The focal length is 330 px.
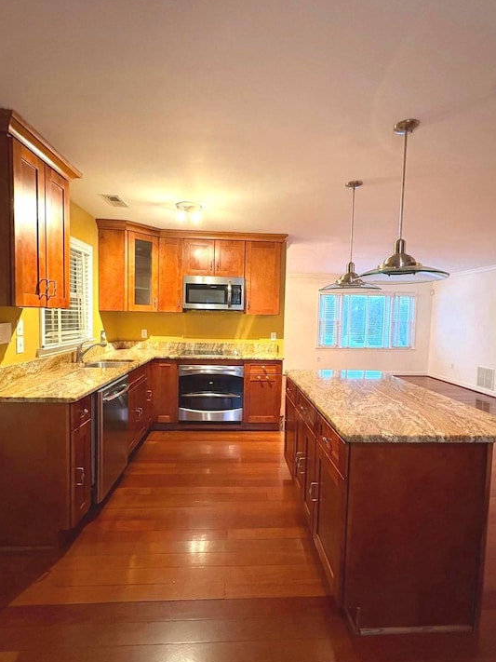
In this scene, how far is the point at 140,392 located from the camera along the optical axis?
3394 millimetres

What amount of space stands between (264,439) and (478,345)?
17.5 ft

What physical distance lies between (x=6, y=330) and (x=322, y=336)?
22.6 ft

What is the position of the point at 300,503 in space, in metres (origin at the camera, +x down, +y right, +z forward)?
(1.30, 0.39, 2.46)

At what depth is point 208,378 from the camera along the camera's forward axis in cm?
401

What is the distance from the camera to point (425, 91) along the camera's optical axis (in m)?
1.50

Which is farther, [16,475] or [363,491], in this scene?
[16,475]

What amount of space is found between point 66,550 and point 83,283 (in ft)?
8.62

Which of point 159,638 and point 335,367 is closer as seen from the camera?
point 159,638

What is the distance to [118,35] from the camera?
126 centimetres

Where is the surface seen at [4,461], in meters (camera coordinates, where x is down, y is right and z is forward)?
(0.78, -1.45, 1.96)

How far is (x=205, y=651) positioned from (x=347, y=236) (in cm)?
423

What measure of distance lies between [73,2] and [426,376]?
9208 mm

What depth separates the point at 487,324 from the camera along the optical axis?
638 cm

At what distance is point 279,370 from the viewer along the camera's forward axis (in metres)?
4.03

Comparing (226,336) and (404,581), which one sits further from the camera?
(226,336)

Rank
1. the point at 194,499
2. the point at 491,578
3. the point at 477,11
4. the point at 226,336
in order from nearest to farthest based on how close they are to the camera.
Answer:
the point at 477,11
the point at 491,578
the point at 194,499
the point at 226,336

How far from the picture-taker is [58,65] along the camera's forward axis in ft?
4.70

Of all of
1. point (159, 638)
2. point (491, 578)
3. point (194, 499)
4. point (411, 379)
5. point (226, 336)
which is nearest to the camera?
point (159, 638)

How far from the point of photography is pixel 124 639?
56.4 inches

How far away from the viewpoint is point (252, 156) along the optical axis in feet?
7.16

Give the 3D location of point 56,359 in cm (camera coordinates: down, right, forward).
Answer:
(25, -169, 291)

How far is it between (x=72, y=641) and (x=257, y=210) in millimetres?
3271
